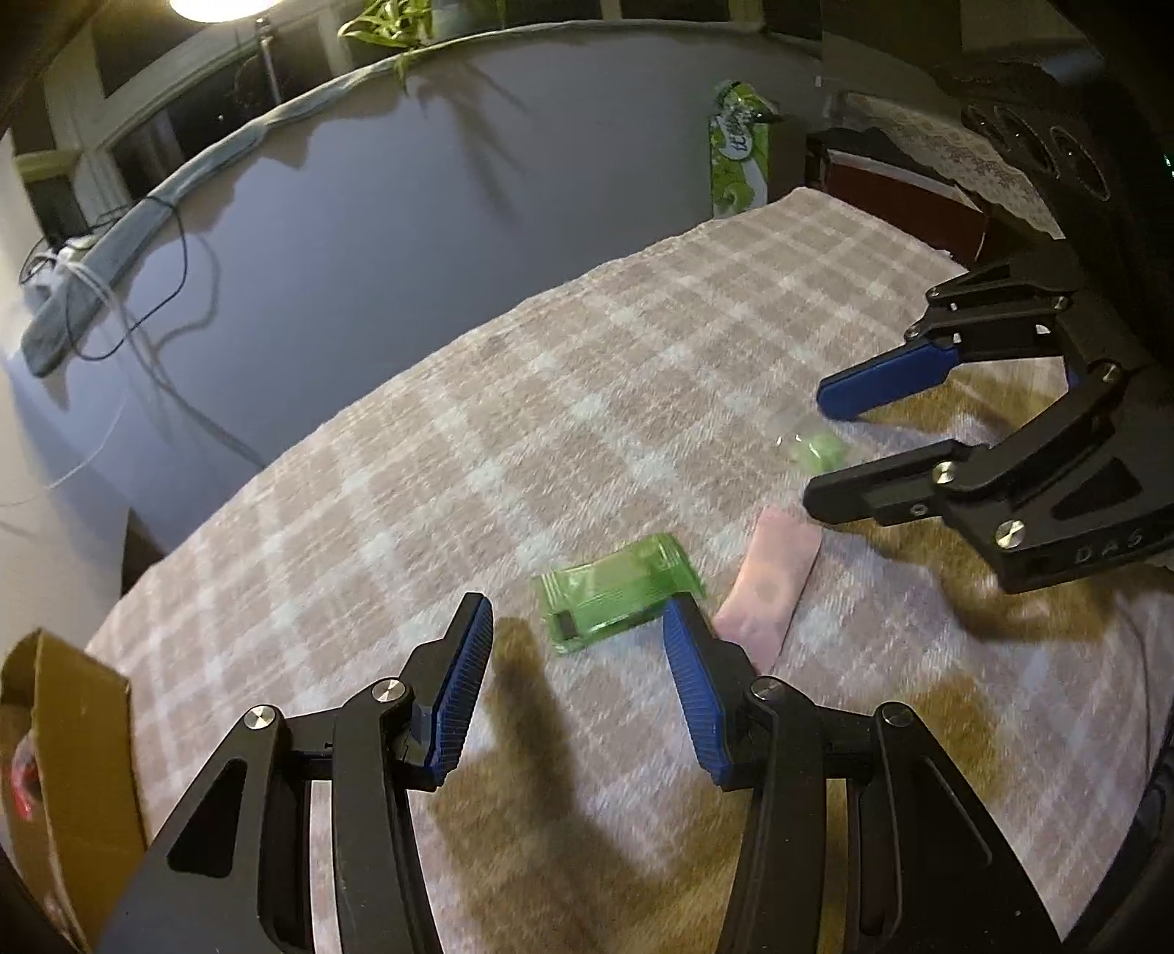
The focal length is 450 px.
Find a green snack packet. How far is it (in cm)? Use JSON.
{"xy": [616, 591], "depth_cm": 12.9}
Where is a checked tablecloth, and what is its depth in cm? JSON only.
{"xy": [587, 382], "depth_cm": 18.5}
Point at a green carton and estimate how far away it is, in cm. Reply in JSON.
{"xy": [737, 147], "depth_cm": 57.5}
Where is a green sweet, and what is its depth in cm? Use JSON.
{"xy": [811, 448], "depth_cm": 15.0}
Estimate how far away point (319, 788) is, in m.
0.105
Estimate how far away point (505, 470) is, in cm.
16.6
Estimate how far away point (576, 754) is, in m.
0.107
